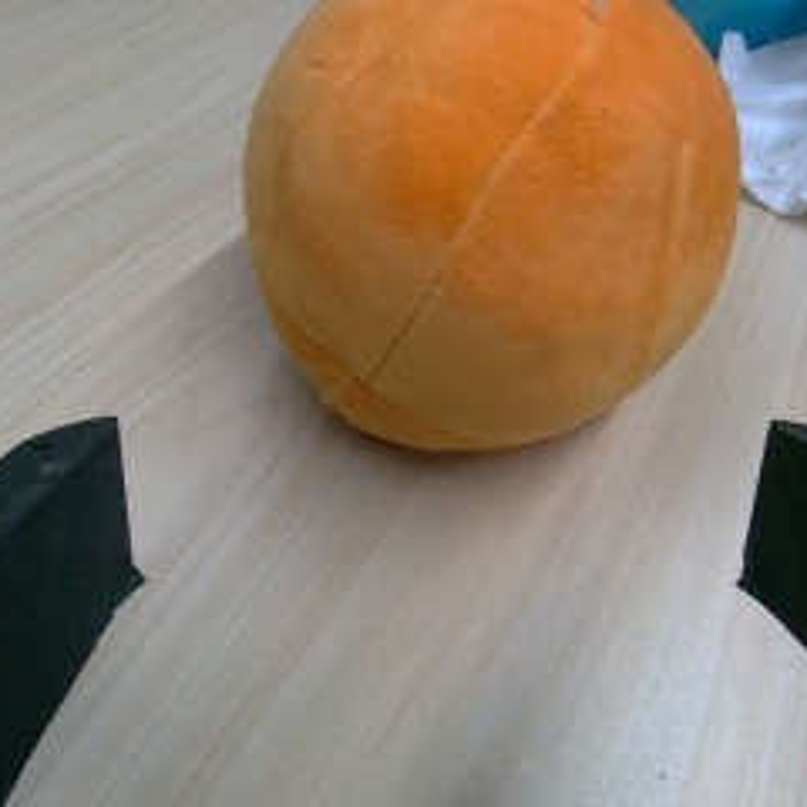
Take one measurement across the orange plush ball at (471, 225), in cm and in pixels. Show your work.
Actual size ≈ 11.1 cm
Edges: (247, 225), (731, 225)
Apparent size = 731 − 247 = 484 px
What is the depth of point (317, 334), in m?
0.17
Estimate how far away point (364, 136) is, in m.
0.14
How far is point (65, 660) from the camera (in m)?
0.08
